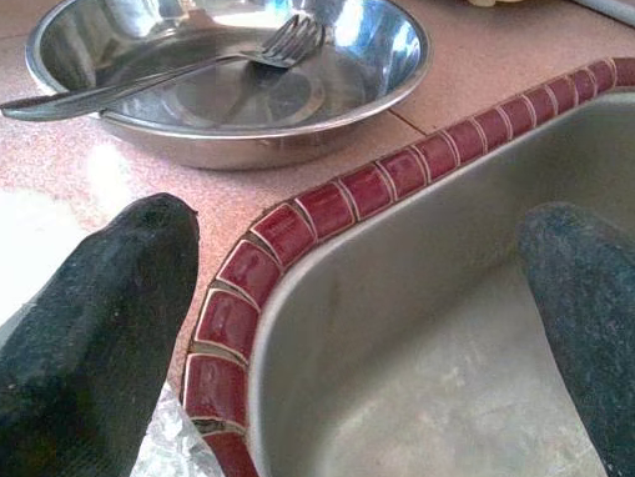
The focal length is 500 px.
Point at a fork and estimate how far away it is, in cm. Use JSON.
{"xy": [301, 36], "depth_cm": 26.5}
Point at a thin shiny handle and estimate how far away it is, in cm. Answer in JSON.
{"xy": [76, 103], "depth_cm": 18.0}
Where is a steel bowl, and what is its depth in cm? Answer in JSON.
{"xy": [237, 115], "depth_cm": 23.0}
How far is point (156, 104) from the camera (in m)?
0.23
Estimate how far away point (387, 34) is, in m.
0.25
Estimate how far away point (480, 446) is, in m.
0.28
